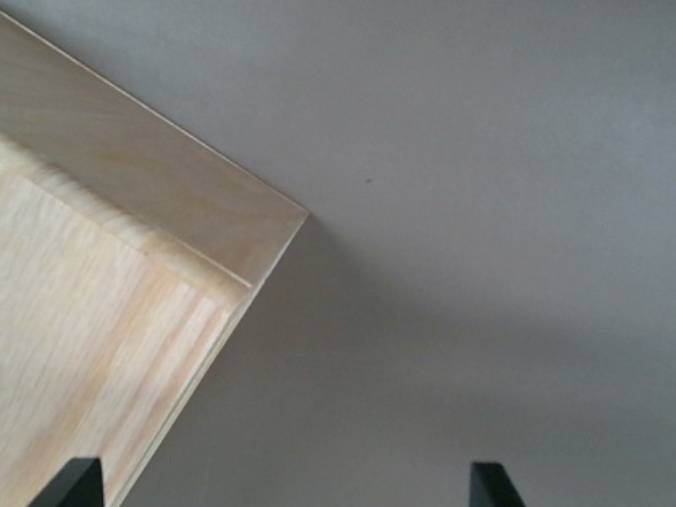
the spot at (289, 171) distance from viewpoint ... 18.6 in
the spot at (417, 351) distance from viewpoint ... 19.7 in
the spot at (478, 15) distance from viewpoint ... 17.5 in
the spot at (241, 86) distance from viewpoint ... 18.2 in
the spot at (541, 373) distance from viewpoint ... 19.6 in
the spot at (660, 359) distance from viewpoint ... 19.3 in
